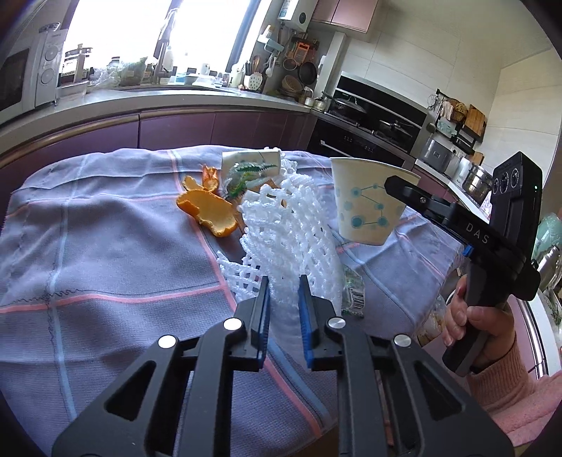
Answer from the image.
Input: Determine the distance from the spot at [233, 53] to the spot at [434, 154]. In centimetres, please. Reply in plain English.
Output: Best guess: 188 cm.
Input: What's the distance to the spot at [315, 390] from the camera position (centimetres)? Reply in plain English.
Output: Estimated at 12 cm.
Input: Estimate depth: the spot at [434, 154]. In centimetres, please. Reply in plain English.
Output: Roughly 140 cm.
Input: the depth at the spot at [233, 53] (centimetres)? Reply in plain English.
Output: I'd estimate 136 cm.
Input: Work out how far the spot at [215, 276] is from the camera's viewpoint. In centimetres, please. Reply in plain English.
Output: Depth: 19 cm.
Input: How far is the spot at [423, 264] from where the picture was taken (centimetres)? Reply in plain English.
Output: Around 32 cm.
